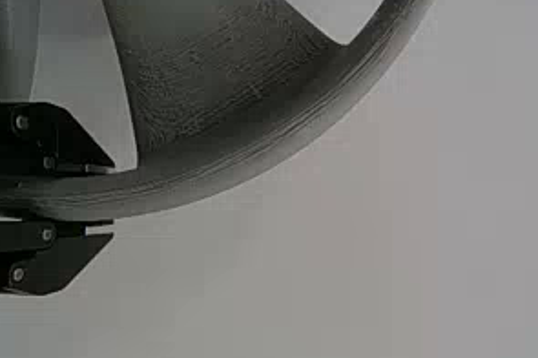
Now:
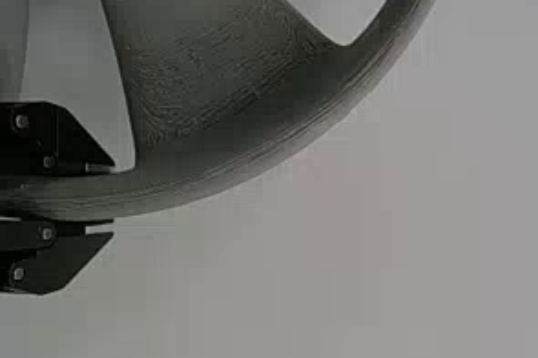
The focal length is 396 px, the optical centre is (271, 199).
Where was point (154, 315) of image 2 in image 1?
out of view
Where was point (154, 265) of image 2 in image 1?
[145, 315]
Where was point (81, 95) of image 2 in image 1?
hidden
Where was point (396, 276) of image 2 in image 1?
[386, 340]
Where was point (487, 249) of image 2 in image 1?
[478, 316]
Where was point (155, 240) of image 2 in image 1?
[149, 289]
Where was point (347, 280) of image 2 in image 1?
[335, 341]
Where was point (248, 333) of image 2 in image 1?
out of view
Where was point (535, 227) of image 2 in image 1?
[526, 296]
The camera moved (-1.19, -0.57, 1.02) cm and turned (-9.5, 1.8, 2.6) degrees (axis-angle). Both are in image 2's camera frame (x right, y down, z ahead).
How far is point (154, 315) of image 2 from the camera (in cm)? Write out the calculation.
Same point in image 1: out of view, so can't triangulate
Depth ~ 23.7 cm
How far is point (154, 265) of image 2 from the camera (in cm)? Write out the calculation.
Same point in image 1: (145, 315)
Lens distortion: small
With the camera's turn undone = (145, 315) rotated by (9.5, -1.8, -2.6) degrees = (140, 253)
Disparity in x = 140 - 154 = -14 px
Pixels from centre = 140 - 271 = -131 px
Depth = (focal length * move right - pixels from centre * move ahead) / disparity = (396 * (-1.19) - (-131) * 1.02) / (-14) = (-471.24 - (-133.62)) / (-14) = -337.62 / (-14) = 24.1 cm
